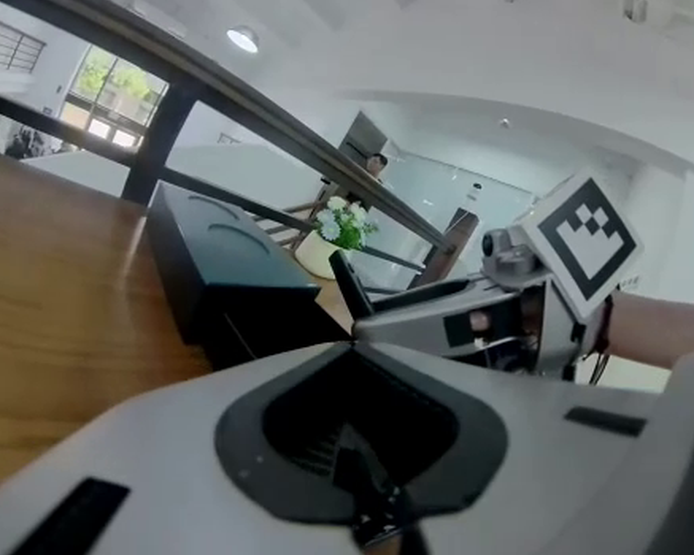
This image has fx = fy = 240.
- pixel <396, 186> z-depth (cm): 386.3
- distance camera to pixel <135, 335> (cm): 16.0
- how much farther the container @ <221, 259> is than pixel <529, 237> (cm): 10.5
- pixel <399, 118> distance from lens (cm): 321.0
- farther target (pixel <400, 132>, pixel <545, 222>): pixel <400, 132>
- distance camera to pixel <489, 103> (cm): 136.0
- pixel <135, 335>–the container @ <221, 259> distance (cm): 10.0
